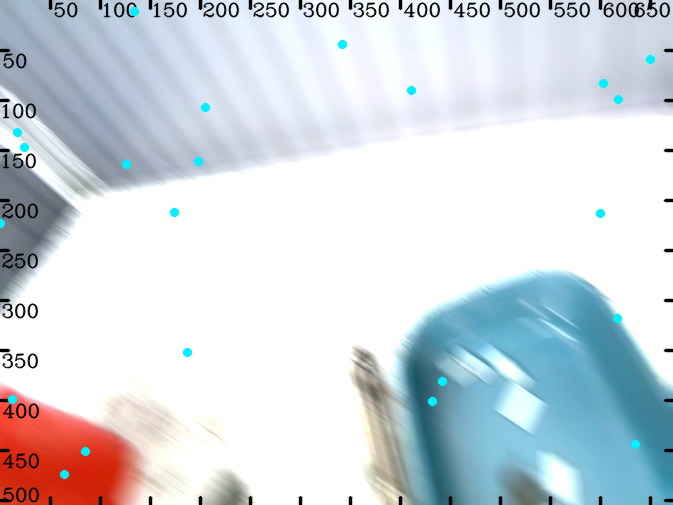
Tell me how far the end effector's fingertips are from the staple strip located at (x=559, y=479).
About 10.1 inches from the staple strip located at (x=559, y=479).
